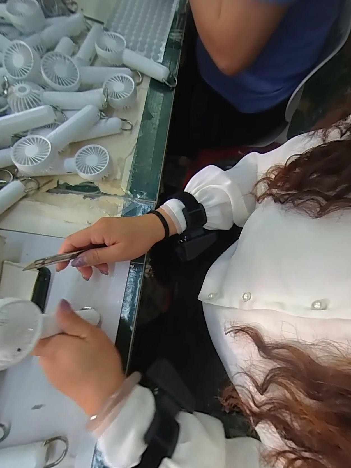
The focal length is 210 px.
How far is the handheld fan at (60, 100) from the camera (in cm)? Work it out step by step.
Opposite edges: (7, 98), (106, 94)
Physical size ~ 16.0 cm
Apparent size = sqrt((106 - 7)**2 + (98 - 94)**2) = 99 px
Distance from the camera = focal length * physical size / apparent size = 210 * 16.0 / 99 = 33.9 cm
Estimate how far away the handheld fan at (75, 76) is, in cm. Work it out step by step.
Opposite edges: (42, 57), (134, 79)
Physical size ~ 16.4 cm
Apparent size = sqrt((134 - 42)**2 + (79 - 57)**2) = 95 px
Distance from the camera = focal length * physical size / apparent size = 210 * 16.4 / 95 = 36.3 cm
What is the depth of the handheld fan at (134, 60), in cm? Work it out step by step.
Opposite edges: (99, 33), (174, 87)
Physical size ~ 17.6 cm
Apparent size = sqrt((174 - 99)**2 + (87 - 33)**2) = 92 px
Distance from the camera = focal length * physical size / apparent size = 210 * 17.6 / 92 = 40.2 cm
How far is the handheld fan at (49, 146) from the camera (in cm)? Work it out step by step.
Opposite edges: (12, 162), (99, 118)
Physical size ~ 14.9 cm
Apparent size = sqrt((99 - 12)**2 + (162 - 118)**2) = 97 px
Distance from the camera = focal length * physical size / apparent size = 210 * 14.9 / 97 = 32.3 cm
